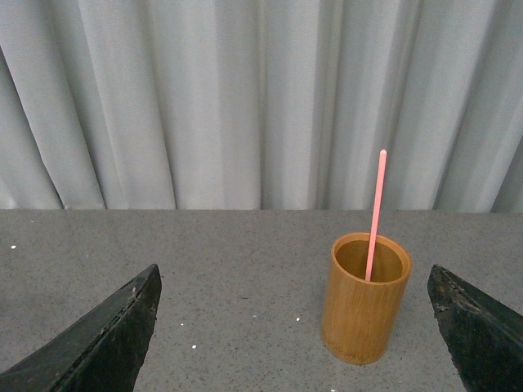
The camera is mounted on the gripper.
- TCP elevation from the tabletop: 28 cm
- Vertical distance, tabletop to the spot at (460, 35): 32 cm
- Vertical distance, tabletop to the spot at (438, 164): 10 cm
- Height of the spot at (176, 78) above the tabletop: 25 cm
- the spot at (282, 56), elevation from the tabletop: 28 cm
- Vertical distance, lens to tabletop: 35 cm
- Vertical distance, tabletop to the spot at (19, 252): 0 cm
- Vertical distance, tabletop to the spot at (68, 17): 34 cm
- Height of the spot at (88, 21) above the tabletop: 34 cm
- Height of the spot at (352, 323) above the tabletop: 7 cm
